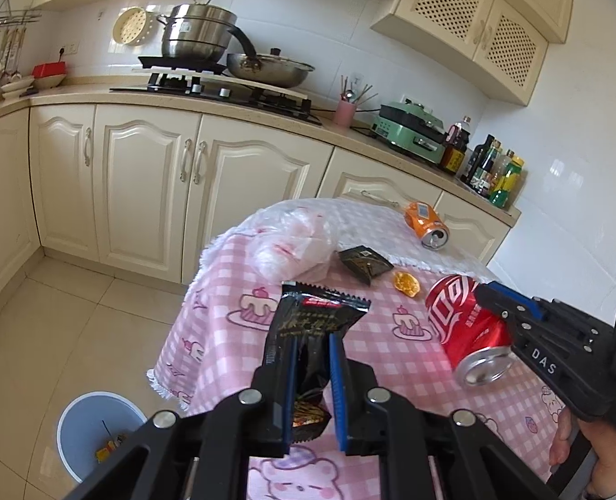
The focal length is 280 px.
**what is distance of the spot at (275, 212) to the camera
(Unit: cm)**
39.6 cm

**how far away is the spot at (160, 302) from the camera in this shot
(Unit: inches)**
41.0 in

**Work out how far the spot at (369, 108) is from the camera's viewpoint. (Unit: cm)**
122.8 cm

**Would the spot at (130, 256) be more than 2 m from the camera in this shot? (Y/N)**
N

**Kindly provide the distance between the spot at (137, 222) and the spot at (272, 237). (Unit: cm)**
86.4 cm

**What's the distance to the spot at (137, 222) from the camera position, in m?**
0.895 m

